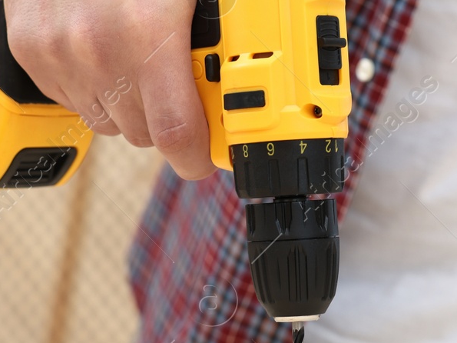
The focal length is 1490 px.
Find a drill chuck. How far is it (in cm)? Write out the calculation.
Pixel: (292, 222)
Endpoints: (286, 139), (298, 318)
Apparent size = sqrt((298 - 286)^2 + (318 - 139)^2) = 179 px
Actual size: about 7.5 cm
Depth = focal length * actual size / apparent size = 1490 * 7.5 / 179 = 62.4 cm
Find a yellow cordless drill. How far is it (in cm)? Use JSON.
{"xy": [230, 67], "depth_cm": 62.0}
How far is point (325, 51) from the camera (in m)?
0.620
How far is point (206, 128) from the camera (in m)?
0.644
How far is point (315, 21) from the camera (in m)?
0.617
